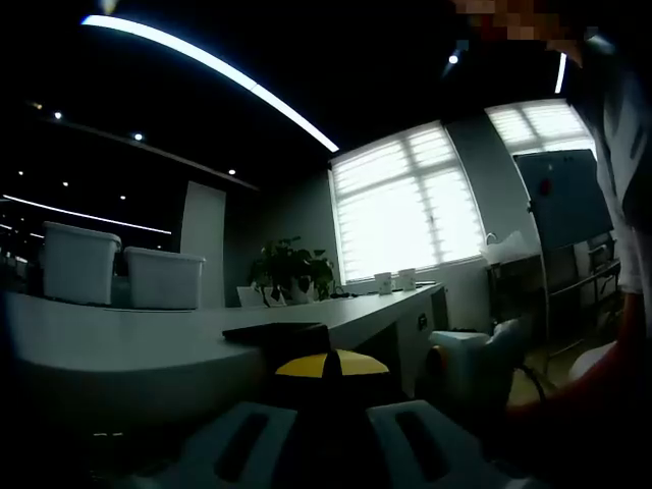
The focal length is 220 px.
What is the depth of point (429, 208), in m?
2.158
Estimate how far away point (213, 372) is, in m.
0.066
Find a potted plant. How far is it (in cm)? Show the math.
Pixel: (295, 272)
Endpoints: (250, 274), (331, 267)
Apparent span = √((331 - 250)² + (274 - 267)²) = 81 px
Physical span ≈ 38.9 cm
Distance from the camera = focal length × physical span / apparent span = 220 × 38.9 / 81 = 105.7 cm
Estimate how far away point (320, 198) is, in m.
2.975
